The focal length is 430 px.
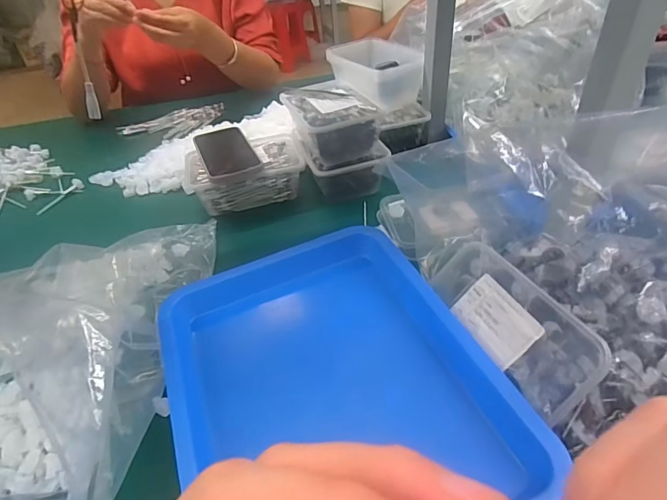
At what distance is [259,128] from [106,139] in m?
0.377

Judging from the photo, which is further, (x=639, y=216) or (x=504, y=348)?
(x=639, y=216)

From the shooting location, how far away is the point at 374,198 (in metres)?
0.628

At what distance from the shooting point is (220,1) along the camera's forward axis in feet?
3.027

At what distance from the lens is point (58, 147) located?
2.783 ft

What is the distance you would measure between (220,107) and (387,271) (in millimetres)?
668

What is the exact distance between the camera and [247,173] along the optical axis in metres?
0.595

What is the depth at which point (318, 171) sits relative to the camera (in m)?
0.598

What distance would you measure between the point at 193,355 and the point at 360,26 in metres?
1.128

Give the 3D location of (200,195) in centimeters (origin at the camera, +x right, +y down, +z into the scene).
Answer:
(-19.1, -7.9, 61.1)

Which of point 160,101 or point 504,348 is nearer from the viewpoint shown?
point 504,348

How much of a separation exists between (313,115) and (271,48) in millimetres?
499

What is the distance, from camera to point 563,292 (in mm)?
410

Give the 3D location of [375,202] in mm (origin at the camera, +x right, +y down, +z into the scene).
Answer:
(61, -69, 619)

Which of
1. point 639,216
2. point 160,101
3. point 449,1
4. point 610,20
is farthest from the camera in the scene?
point 160,101

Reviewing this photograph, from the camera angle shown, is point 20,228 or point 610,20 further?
point 20,228

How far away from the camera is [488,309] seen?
0.393 metres

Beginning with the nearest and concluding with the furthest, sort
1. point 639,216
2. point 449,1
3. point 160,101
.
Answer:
point 639,216, point 449,1, point 160,101

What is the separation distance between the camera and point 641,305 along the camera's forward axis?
0.367 meters

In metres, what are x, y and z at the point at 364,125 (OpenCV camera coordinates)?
(0.043, -0.172, 0.584)

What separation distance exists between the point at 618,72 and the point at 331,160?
0.344 metres

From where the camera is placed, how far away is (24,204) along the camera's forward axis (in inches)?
27.40

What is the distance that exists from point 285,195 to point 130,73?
567mm
